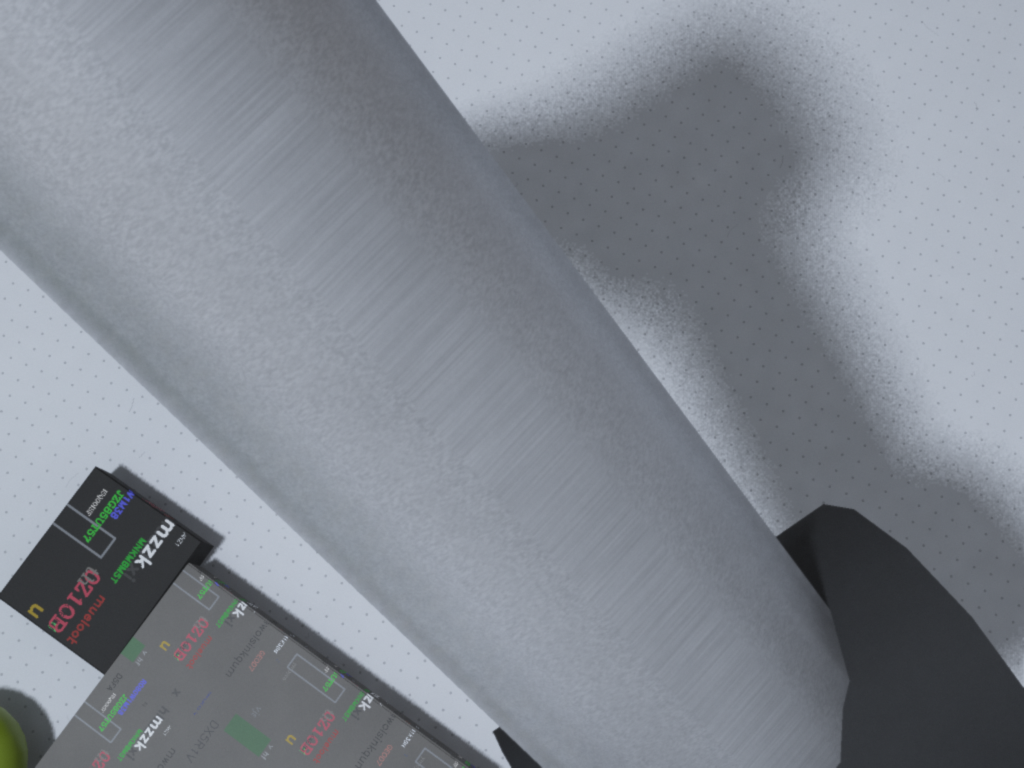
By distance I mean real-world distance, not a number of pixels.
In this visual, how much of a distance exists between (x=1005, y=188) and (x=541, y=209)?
0.264 metres

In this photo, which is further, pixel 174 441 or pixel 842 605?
pixel 174 441

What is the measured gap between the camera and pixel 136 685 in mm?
666

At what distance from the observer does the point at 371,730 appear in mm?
661

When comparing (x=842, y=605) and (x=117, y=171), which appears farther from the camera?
(x=842, y=605)

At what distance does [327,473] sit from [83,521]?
506 millimetres

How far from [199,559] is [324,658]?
0.085 meters

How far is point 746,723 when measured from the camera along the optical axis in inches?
10.55

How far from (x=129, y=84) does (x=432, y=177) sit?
5.0 cm

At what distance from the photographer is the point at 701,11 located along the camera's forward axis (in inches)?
30.58

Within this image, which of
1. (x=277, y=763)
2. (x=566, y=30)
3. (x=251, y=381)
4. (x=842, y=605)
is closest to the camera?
(x=251, y=381)

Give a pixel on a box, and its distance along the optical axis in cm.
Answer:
[102,568], 68.1 cm

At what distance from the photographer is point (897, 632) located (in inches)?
11.55

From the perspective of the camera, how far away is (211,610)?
67.3 centimetres

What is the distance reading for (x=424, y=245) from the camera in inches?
8.14

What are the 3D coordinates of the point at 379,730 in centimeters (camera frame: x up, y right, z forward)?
(-17.3, -6.6, 66.1)

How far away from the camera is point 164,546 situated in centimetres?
68.3

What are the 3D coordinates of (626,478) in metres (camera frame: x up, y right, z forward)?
(-0.017, 0.021, 0.239)
